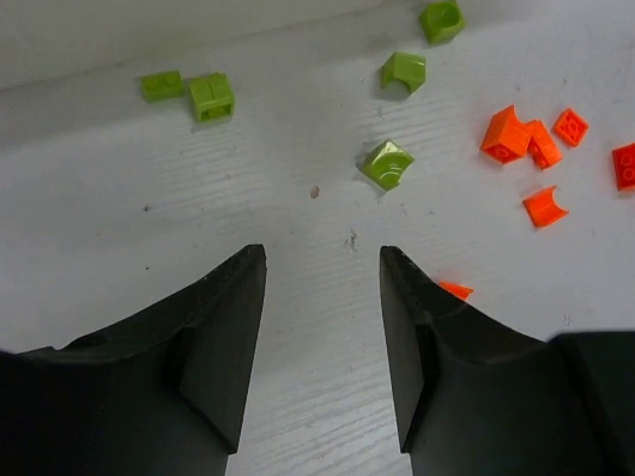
### Assuming the gripper stays put, which way should the green brick at (387, 162) be moved to align with it? Answer left or right.
left

### Regarding the picture, is the green brick at (387, 162) down or up from the green lego at (443, 20)?
down

### Is the green lego at (443, 20) positioned to the left of the end effector?
no

### Is 0.14 meters forward too short, in the sense that the gripper's fingertips would stop short of the green brick at (387, 162)?
no

